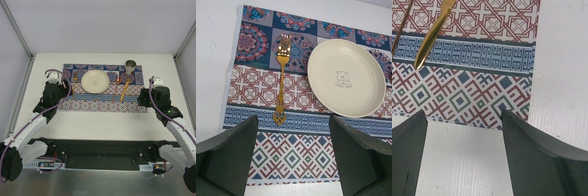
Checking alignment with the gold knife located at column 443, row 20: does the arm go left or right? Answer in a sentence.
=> I'd say left.
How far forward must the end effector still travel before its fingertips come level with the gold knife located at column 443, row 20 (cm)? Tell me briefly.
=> 20.0 cm in the pointing direction.
